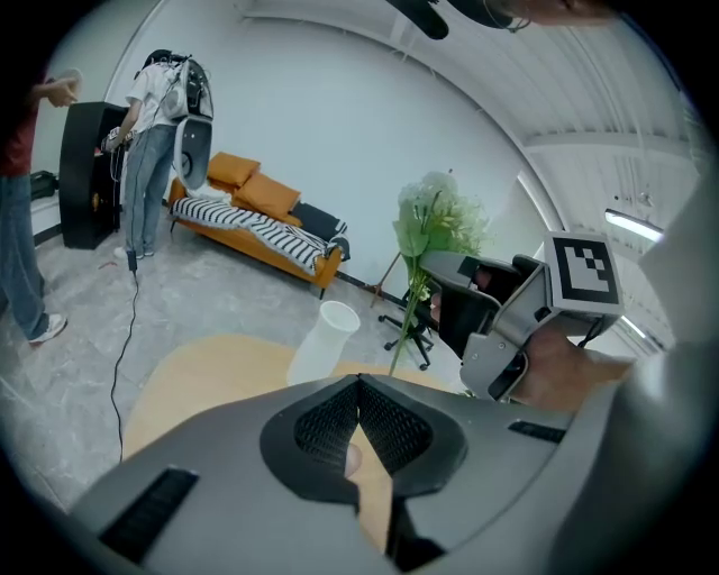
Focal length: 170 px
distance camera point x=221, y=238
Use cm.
about 115.2 cm
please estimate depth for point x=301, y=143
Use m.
about 1.368 m
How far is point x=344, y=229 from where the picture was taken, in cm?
about 179.2 cm
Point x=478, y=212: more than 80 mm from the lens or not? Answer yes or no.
yes
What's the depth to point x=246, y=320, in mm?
about 945 mm
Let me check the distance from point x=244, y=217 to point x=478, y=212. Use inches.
about 64.5 in
